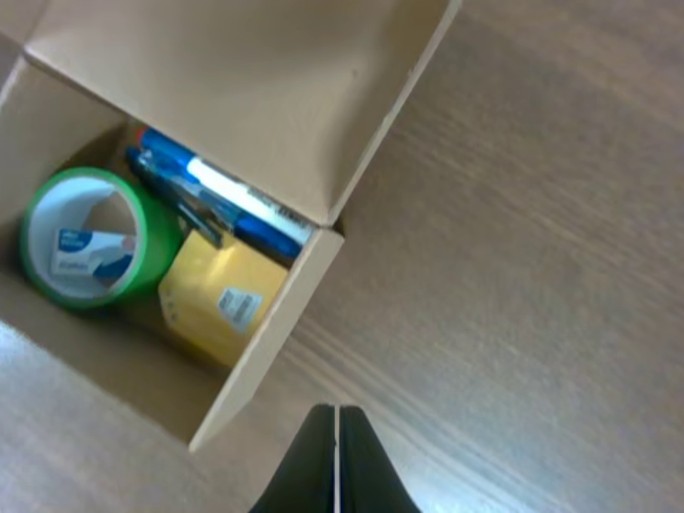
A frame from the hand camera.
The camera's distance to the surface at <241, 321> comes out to thirty-two centimetres.
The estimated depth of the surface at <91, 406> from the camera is thirty-five centimetres.
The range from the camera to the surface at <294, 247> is thirty centimetres.
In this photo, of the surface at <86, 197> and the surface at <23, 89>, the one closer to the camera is the surface at <23, 89>.
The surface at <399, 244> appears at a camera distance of thirty-two centimetres.
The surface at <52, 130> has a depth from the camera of twenty-eight centimetres.
